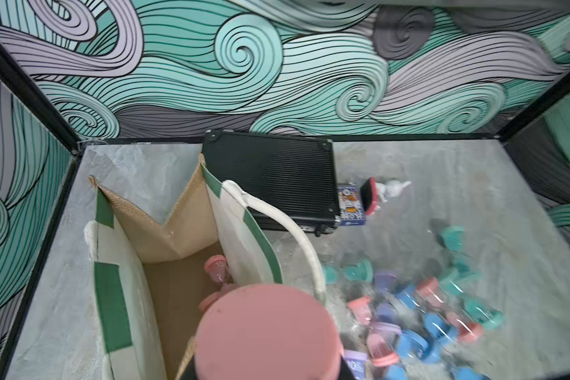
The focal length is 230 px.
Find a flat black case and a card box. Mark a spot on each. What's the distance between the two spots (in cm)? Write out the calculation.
Flat black case: at (274, 180), depth ≈ 47.8 cm
Card box: at (351, 205), depth ≈ 51.3 cm
Offset across the image ≈ 18.0 cm
Depth offset = 51.3 − 47.8 = 3.5 cm
Distance = √(offset across the image² + depth offset²) = √(18.0² + 3.5²) = 18.3 cm
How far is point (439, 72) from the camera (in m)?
0.526
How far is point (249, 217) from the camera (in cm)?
25.4
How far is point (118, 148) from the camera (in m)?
0.564
